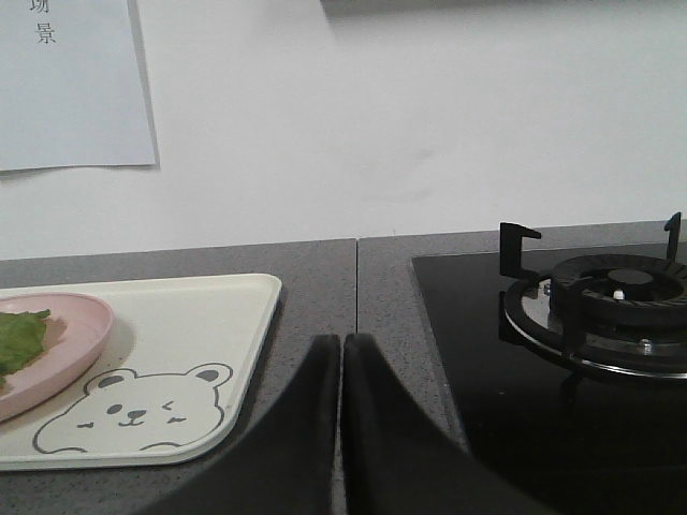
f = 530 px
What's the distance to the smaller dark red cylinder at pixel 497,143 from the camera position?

I don't see a smaller dark red cylinder.

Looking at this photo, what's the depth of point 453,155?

65.3 cm

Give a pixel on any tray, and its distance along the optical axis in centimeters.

203,322, 46.6 cm

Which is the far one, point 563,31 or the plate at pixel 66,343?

point 563,31

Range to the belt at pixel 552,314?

This photo doesn't show any belt.

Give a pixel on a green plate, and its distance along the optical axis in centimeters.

There isn't a green plate in this view.

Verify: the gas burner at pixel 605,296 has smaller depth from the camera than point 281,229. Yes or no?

yes

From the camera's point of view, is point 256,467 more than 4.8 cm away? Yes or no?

yes

